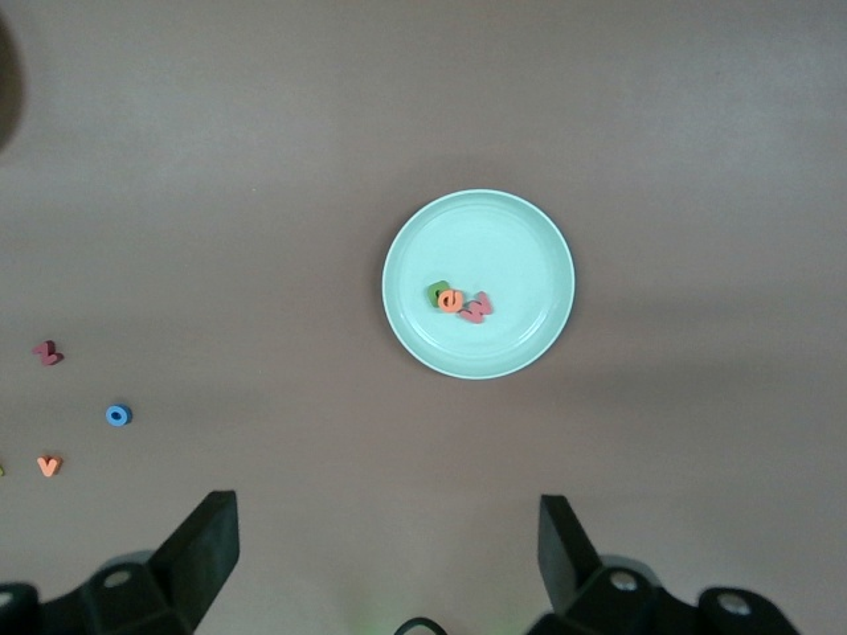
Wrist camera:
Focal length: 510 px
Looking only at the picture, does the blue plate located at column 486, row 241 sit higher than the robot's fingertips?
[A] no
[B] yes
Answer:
B
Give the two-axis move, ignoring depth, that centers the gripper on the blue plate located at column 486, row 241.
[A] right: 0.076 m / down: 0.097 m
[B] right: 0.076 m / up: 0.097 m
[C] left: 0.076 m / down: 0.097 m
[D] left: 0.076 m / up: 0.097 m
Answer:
B
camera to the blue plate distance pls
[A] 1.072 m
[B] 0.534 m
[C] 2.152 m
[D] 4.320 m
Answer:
B
